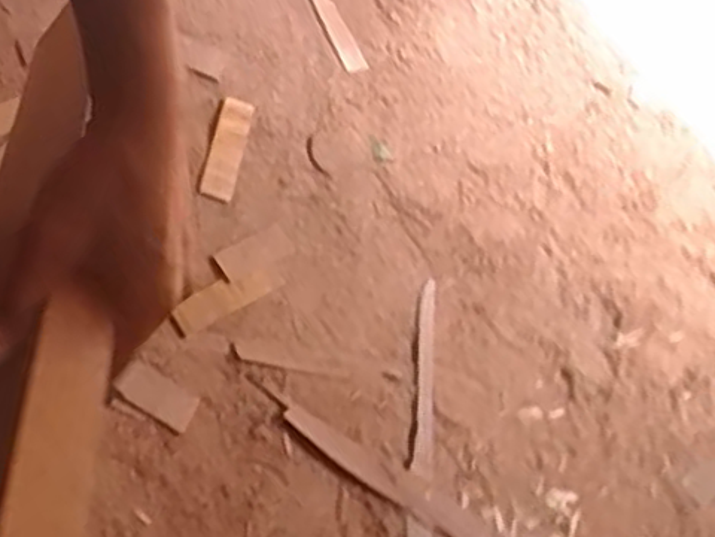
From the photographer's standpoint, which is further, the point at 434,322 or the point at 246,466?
the point at 434,322

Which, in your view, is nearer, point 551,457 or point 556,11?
point 551,457

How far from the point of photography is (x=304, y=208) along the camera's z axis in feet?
4.96

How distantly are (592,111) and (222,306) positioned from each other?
30.01 inches

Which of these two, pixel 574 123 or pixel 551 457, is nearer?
pixel 551 457

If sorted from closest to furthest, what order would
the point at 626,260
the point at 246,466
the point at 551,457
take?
the point at 246,466
the point at 551,457
the point at 626,260

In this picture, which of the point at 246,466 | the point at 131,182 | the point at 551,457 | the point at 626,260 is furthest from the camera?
the point at 626,260

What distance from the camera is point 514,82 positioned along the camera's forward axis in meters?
1.70

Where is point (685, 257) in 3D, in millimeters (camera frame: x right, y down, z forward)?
(518, -31, 1615)

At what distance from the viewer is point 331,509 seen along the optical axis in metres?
1.33

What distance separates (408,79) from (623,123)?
375mm

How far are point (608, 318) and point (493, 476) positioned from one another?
322 mm

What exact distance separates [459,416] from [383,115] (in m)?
0.52

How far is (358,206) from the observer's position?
152.9 cm

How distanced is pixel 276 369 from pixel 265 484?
6.34 inches

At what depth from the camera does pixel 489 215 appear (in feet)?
5.16

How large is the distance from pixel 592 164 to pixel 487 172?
0.17 m

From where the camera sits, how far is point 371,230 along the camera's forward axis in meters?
1.53

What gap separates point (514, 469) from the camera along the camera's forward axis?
1436mm

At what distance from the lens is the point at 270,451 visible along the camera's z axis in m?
1.34

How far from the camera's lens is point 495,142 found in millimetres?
1656

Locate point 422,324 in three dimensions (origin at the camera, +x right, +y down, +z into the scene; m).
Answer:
(0.093, 0.081, 1.483)

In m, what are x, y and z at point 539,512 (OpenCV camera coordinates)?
(0.243, 0.334, 1.423)
